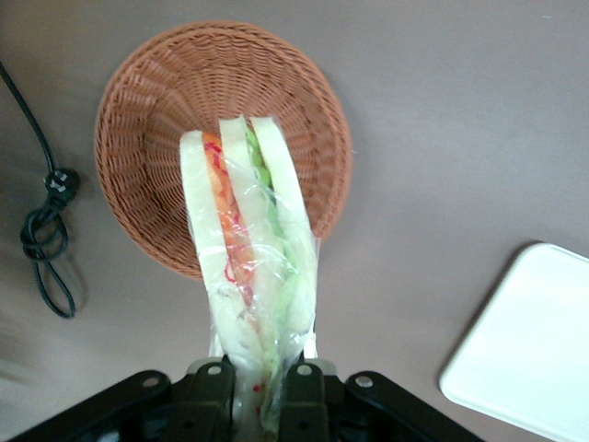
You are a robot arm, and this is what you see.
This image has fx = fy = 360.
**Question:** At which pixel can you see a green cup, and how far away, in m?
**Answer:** green cup not visible

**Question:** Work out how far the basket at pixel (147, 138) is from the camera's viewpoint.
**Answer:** 0.441 m

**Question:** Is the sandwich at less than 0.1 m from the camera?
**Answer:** no

